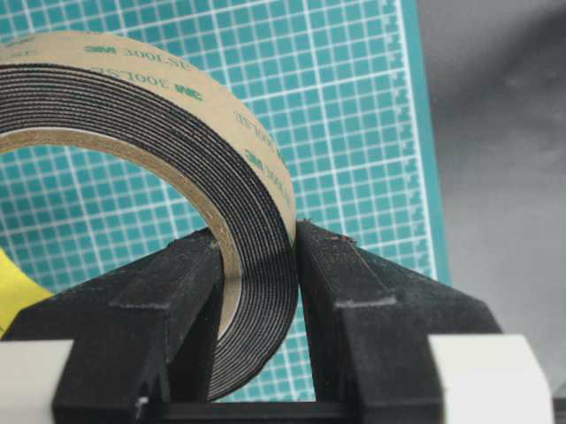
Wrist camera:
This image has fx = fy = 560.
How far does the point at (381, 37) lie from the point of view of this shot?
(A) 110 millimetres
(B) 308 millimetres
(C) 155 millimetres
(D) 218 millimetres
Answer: B
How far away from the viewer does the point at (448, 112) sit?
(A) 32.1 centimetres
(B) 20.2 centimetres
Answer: A
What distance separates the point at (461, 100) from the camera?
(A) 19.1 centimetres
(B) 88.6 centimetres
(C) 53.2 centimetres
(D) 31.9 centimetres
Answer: D
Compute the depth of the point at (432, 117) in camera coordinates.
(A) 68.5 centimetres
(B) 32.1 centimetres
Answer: B
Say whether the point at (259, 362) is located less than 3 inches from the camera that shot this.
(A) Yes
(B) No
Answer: B
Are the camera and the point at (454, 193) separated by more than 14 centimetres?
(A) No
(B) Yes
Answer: B
